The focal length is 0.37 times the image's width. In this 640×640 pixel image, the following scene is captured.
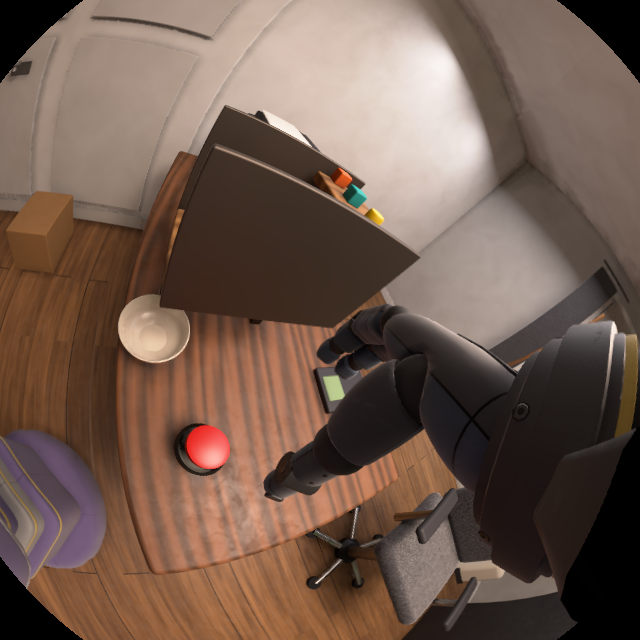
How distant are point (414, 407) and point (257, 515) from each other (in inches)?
18.90

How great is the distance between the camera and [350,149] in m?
1.441

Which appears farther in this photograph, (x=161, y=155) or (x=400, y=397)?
(x=161, y=155)

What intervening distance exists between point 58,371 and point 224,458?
111.1 cm

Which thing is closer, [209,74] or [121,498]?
[121,498]

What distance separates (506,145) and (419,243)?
1628 mm

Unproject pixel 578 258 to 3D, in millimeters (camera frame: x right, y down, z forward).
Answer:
(2522, -600, 1295)

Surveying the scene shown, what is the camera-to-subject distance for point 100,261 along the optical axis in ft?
3.294

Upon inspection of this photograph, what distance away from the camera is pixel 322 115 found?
1163 millimetres

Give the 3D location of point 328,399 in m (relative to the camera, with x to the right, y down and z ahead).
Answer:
(0.022, 0.208, 0.604)

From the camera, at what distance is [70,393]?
24.59 inches

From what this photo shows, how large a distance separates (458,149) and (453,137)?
157 millimetres

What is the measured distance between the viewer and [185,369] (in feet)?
1.425

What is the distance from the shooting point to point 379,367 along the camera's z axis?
77 millimetres

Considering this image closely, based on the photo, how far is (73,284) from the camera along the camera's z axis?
827mm

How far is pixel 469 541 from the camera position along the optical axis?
0.658 metres

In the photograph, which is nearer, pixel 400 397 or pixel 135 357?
pixel 400 397

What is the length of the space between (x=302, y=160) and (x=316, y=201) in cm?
23.9

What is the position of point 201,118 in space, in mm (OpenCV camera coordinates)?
(-646, -1098, 865)

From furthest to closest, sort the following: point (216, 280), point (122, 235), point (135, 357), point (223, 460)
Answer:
point (122, 235) > point (135, 357) > point (223, 460) > point (216, 280)

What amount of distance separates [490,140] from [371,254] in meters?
2.509

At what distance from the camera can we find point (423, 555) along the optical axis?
602 mm

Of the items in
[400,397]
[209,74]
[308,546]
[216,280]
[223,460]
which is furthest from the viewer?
[308,546]
